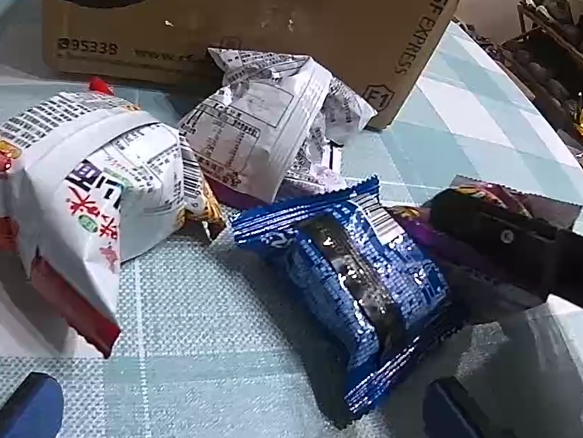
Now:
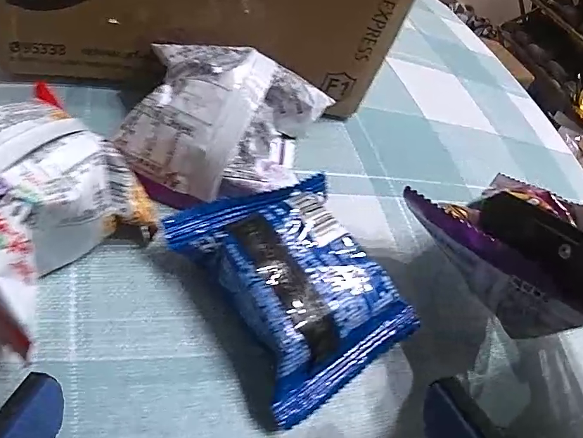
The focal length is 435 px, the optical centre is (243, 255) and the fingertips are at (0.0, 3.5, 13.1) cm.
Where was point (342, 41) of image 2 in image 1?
[385, 55]
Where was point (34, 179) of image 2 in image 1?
[120, 165]
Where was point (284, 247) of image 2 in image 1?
[352, 244]
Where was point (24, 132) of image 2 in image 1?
[102, 120]
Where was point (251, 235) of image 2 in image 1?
[321, 232]
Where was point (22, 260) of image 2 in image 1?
[111, 246]
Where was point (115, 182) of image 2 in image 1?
[187, 177]
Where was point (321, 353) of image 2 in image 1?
[388, 344]
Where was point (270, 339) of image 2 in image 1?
[343, 331]
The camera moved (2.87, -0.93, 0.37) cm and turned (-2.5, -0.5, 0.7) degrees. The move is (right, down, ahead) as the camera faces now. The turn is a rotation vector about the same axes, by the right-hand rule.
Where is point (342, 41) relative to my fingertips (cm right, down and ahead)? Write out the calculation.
Same point in image 1: (385, 55)
Lens distortion: too large to triangulate
Estimated depth ≈ 21.6 cm
Right of the camera ≈ 5.5 cm
Down from the camera ≈ -11.8 cm
Offset = (right, down, depth) - fingertips = (5.5, -11.8, 21.6) - (0.0, 3.5, 13.1) = (5.5, -15.3, 8.5) cm
Is that point where the fingertips would close? no
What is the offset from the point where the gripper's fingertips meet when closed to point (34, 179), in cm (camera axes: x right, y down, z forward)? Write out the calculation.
Same point in image 1: (120, 165)
Lens distortion: too large to triangulate
Estimated depth ≈ 12.4 cm
Right of the camera ≈ -6.6 cm
Down from the camera ≈ -2.4 cm
Offset = (right, down, depth) - fingertips = (-6.6, -2.4, 12.4) - (0.0, 3.5, 13.1) = (-6.6, -5.9, -0.7) cm
Is that point where the fingertips would close? no
